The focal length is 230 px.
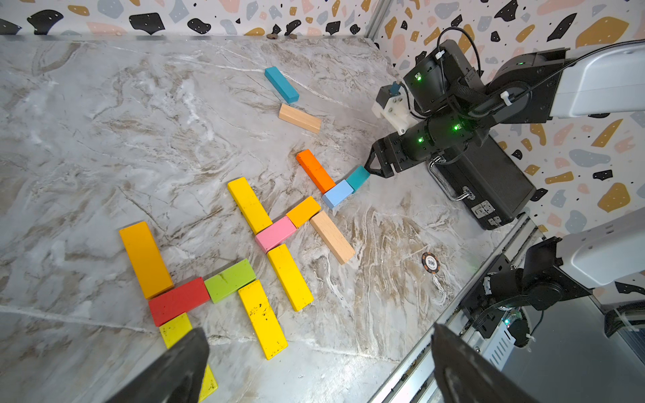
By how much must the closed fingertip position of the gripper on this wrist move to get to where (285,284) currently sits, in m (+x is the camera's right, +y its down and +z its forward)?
(-0.047, 0.050, 0.227)

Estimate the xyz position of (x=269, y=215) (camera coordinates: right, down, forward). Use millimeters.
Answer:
(-82, 9, 377)

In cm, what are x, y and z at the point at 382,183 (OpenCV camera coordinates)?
(14.1, -5.3, 49.9)

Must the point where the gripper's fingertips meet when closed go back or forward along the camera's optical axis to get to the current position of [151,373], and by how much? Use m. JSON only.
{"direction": "back", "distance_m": 0.025}

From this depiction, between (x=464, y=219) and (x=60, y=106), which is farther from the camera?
(x=464, y=219)

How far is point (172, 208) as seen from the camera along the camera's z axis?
329mm

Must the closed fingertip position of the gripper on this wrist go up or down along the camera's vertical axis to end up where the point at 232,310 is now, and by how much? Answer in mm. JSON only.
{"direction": "down", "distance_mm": 74}

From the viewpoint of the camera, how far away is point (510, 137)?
613 millimetres

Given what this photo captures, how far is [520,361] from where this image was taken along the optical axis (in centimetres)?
42.0

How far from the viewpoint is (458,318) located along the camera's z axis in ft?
1.365

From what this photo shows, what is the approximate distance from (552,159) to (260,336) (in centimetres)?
76.1

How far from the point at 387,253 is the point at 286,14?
60.6cm

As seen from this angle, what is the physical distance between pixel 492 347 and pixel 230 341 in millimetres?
457

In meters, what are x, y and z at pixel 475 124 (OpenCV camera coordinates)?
(0.211, -0.107, 0.303)

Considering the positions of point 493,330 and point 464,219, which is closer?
point 493,330

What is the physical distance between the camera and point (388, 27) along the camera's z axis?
0.751m

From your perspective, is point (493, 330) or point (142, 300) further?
point (493, 330)

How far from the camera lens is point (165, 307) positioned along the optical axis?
0.266 meters

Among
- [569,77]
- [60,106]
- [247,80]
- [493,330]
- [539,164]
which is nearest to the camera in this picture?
[569,77]

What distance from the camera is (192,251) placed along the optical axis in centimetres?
31.3

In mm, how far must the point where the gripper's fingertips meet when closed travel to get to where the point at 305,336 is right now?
250

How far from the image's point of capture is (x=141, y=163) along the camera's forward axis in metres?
0.340

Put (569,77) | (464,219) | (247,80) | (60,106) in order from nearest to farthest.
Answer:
1. (569,77)
2. (60,106)
3. (247,80)
4. (464,219)

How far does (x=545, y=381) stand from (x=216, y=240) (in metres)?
0.636

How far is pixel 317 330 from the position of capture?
1.066 ft

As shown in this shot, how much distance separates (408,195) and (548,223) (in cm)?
43.4

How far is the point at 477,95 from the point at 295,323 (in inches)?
14.62
